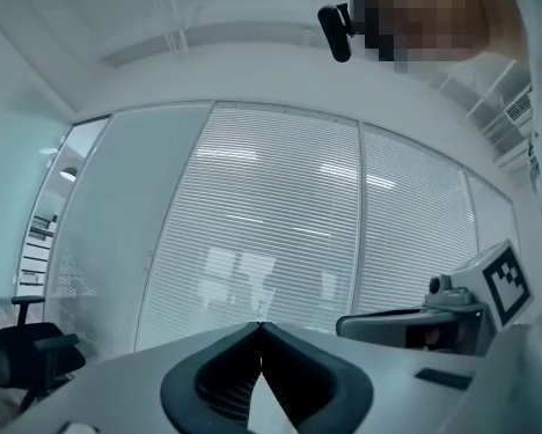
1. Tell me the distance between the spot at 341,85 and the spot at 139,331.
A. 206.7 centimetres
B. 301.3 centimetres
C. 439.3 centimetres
A. 206.7 centimetres
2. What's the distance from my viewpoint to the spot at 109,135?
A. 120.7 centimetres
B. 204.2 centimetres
A. 120.7 centimetres
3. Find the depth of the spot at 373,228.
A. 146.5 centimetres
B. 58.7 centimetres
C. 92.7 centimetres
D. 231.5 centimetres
C. 92.7 centimetres
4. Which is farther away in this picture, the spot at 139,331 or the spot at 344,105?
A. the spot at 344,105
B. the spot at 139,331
A. the spot at 344,105
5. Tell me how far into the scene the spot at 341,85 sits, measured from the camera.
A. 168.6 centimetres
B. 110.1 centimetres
B. 110.1 centimetres
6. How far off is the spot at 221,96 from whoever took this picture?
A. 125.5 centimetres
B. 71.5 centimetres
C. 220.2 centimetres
A. 125.5 centimetres
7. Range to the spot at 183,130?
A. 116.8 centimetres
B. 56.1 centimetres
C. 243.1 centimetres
A. 116.8 centimetres
